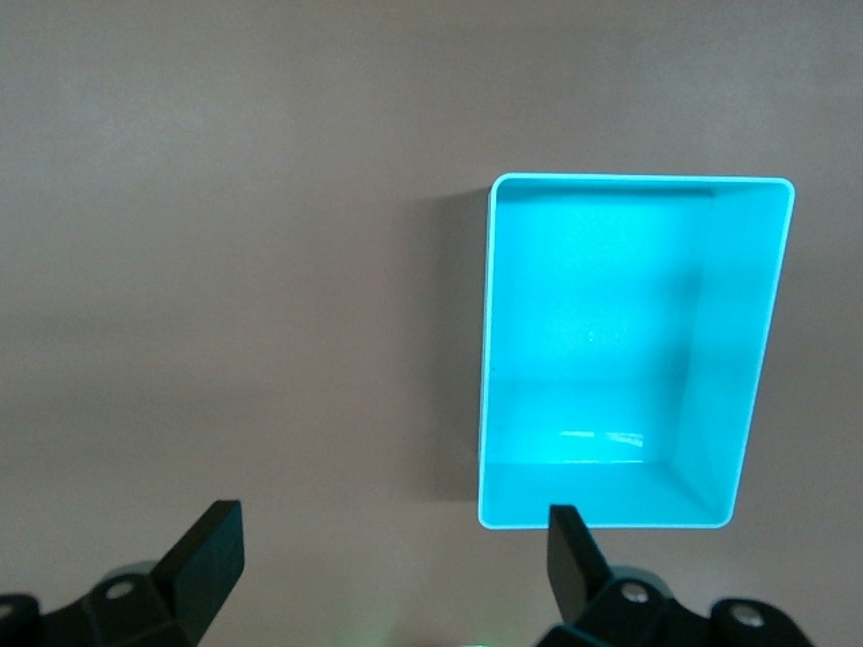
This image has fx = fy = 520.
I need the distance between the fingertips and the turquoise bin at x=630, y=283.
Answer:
That's about 0.429 m.
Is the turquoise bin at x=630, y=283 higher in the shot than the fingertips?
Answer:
Yes.
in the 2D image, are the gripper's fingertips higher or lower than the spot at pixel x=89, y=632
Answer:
The gripper's fingertips are higher in the 2D image.
